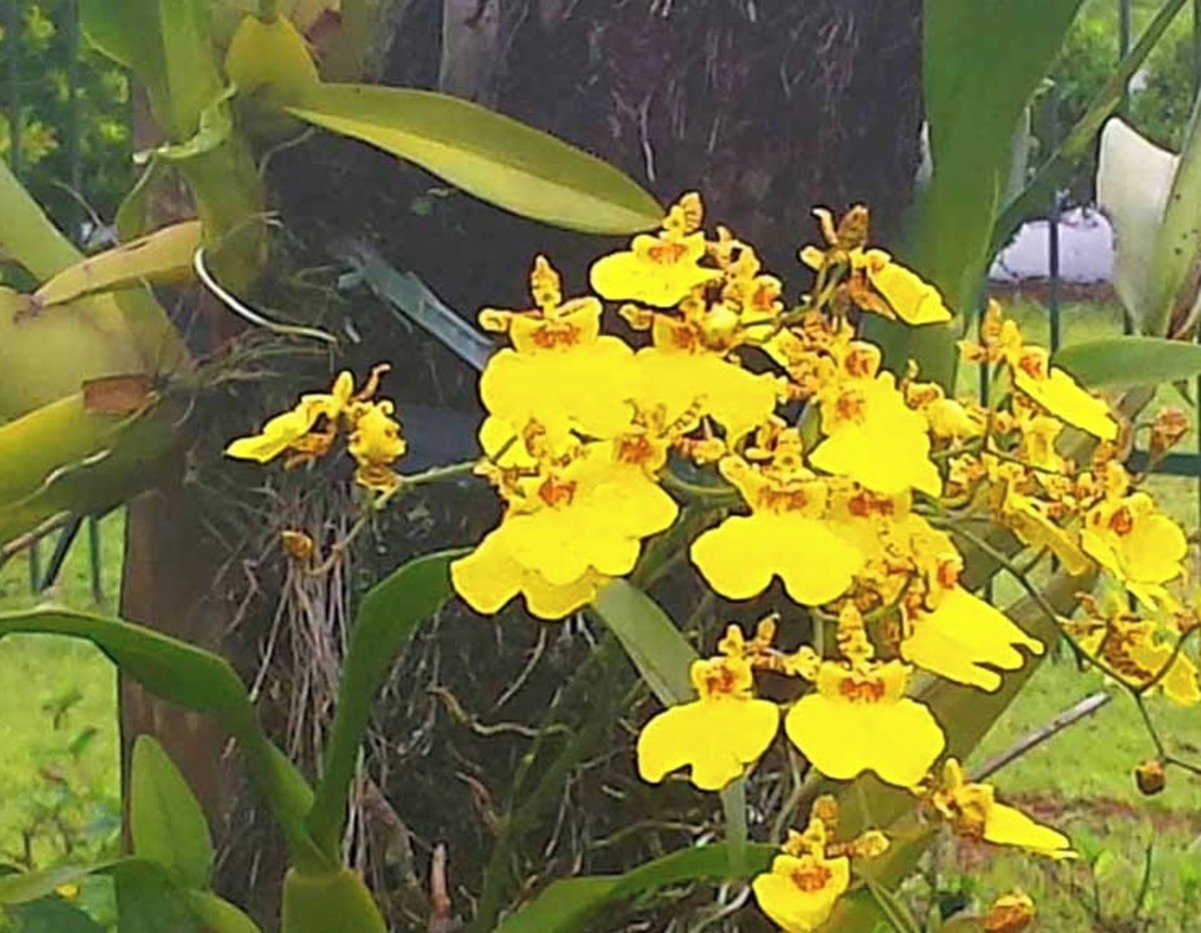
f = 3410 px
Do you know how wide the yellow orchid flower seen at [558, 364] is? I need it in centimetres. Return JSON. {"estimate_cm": 4}
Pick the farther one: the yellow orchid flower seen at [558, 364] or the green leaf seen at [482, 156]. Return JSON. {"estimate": "green leaf"}
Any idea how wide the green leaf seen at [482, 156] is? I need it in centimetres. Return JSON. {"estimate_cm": 2}
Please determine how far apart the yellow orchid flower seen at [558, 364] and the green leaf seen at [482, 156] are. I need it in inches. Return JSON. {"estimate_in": 5}
